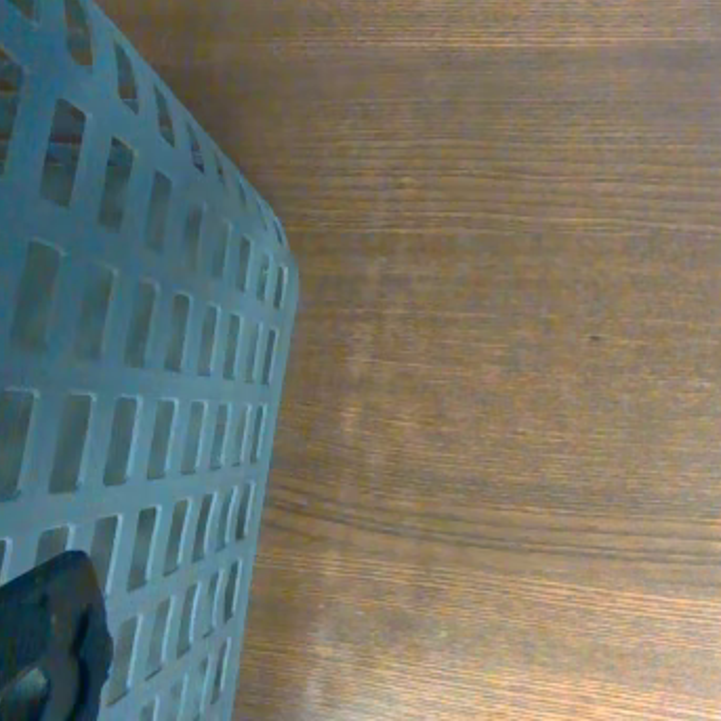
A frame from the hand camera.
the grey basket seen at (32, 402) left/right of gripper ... left
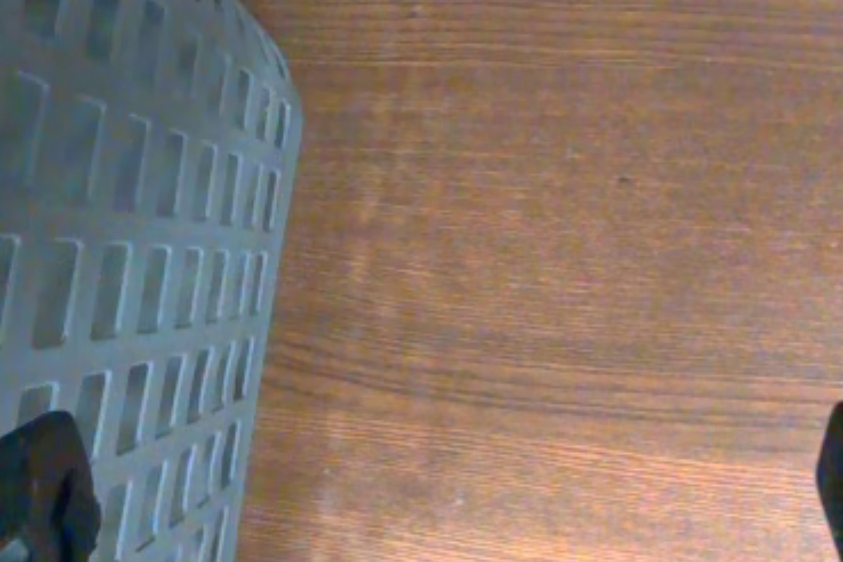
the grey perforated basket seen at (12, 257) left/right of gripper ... left
